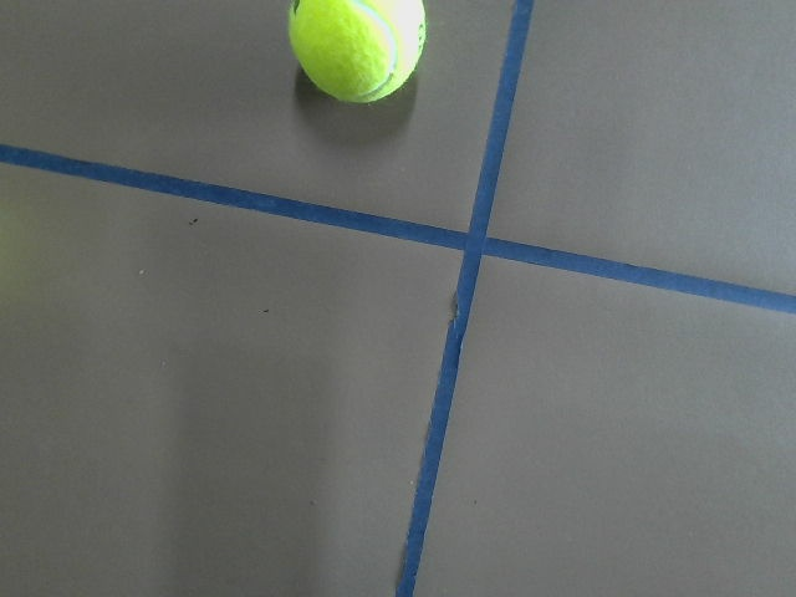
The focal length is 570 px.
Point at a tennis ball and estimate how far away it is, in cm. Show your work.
Position in the image: (357, 49)
Edges: (294, 51), (421, 51)
Size in the image = 421 - 294 = 127 px
Physical size: about 6.1 cm
Depth = focal length * physical size / size in the image = 570 * 6.1 / 127 = 27.4 cm
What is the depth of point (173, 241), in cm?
33.0
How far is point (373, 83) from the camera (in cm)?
27.4
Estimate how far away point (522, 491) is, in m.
0.34
